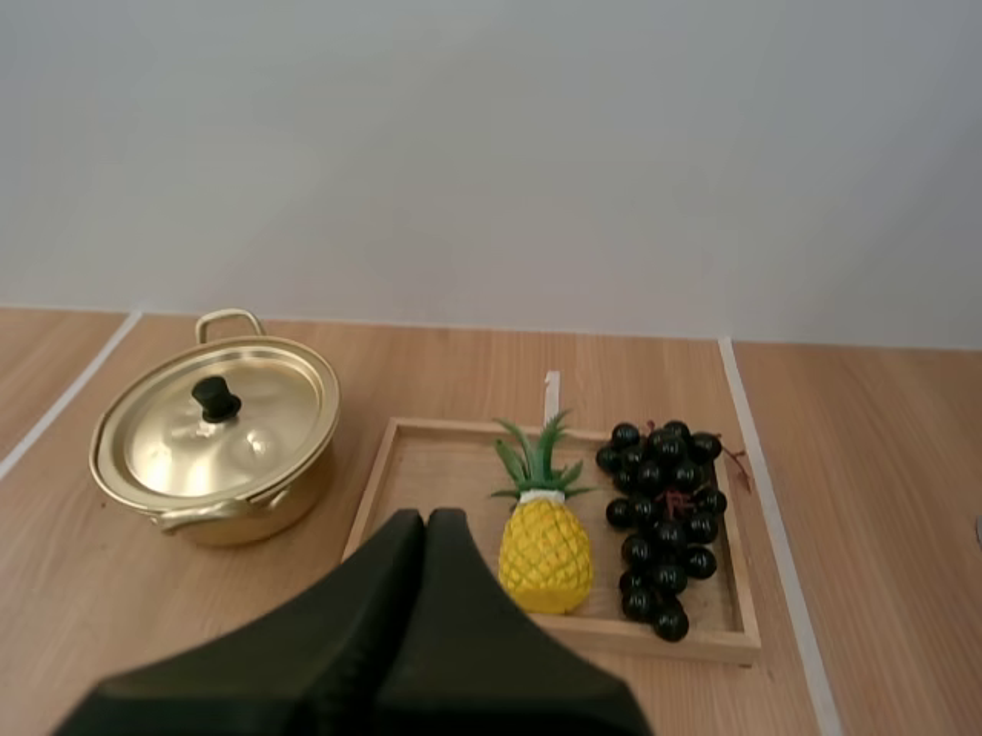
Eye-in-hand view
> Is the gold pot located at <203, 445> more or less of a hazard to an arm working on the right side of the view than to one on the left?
less
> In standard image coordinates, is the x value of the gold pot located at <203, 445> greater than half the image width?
no
